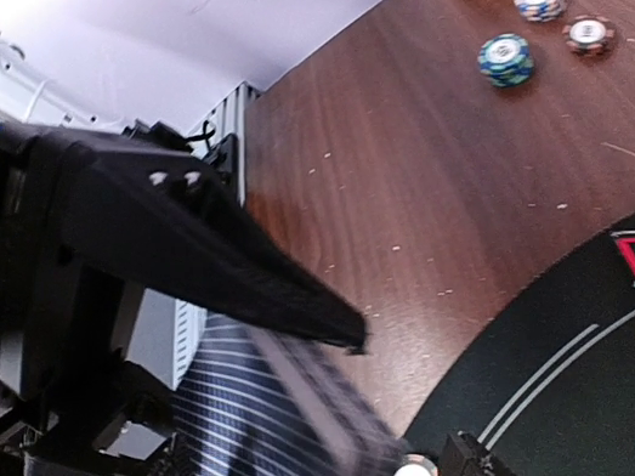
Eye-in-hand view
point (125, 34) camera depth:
20.4 inches
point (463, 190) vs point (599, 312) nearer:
point (599, 312)
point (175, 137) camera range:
17.0 inches
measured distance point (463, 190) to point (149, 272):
9.9 inches
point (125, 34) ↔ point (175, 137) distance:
9.7 inches
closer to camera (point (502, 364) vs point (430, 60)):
point (502, 364)
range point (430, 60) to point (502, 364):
11.1 inches
